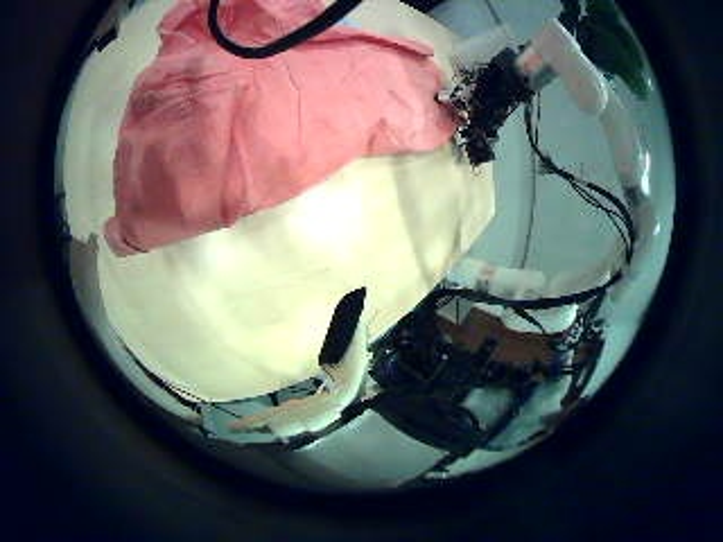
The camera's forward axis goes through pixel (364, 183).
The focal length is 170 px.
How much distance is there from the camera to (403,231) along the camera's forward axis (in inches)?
12.18

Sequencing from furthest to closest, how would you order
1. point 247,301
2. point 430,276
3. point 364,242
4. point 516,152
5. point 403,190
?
point 516,152
point 430,276
point 403,190
point 364,242
point 247,301

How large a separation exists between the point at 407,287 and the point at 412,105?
1.208ft

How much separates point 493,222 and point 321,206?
4.334 ft

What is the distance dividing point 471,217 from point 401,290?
0.338 metres

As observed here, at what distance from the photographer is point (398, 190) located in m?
0.299

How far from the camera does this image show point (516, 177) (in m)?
0.846

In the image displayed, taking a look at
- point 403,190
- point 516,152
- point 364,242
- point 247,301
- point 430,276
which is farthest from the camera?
point 516,152

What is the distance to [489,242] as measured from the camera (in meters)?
1.100

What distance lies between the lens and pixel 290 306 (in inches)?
7.62

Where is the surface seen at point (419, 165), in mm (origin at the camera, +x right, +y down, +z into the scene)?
(109, -34, 328)

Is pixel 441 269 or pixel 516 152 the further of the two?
pixel 516 152

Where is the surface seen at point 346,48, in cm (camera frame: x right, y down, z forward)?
(-2.3, -18.3, 19.3)

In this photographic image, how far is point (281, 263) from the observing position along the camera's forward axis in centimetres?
19.0

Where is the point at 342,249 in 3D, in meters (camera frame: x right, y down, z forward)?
(-0.032, 0.097, 0.239)

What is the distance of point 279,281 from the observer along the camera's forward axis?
187 millimetres

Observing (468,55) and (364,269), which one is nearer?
(364,269)

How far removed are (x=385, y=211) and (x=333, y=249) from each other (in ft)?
0.346

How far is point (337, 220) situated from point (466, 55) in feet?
1.959

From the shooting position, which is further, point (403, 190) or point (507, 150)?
point (507, 150)

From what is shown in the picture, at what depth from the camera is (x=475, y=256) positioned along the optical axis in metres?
1.224

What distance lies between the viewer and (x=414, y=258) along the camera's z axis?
334 mm

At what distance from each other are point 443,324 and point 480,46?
174.4cm
